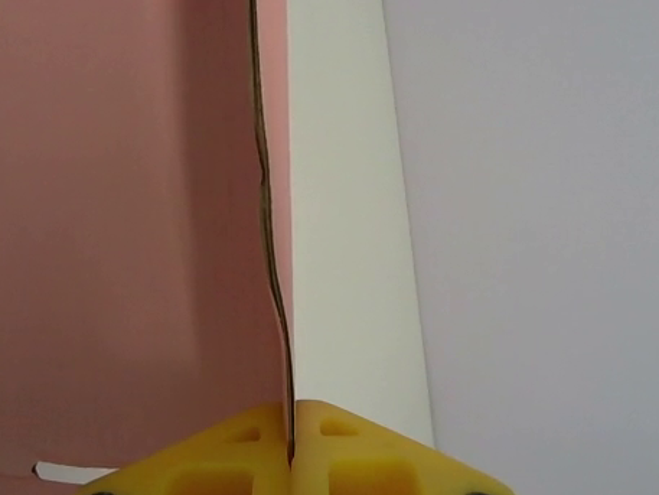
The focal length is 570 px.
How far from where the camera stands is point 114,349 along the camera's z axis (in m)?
0.125

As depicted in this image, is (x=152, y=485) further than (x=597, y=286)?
No

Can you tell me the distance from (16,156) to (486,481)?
11.2 cm

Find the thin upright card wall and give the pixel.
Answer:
[271,233]

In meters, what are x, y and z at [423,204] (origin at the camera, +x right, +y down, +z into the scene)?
(0.089, -0.042, 0.551)

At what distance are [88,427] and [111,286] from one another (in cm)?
3.4

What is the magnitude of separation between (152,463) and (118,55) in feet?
0.292

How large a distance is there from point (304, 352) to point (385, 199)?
19.5cm

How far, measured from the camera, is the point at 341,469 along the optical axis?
0.073m

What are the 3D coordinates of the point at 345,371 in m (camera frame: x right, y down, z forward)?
(0.011, 0.089, 0.412)

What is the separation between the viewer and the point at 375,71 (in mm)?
497

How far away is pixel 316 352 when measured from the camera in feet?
1.223

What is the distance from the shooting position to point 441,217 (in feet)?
1.790

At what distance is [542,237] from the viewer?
1.668 ft

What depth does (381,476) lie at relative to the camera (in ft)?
0.243

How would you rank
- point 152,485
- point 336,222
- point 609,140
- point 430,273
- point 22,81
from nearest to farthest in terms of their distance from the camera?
point 152,485 < point 22,81 < point 336,222 < point 609,140 < point 430,273

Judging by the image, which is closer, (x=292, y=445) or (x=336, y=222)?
(x=292, y=445)

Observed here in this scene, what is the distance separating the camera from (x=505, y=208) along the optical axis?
517mm
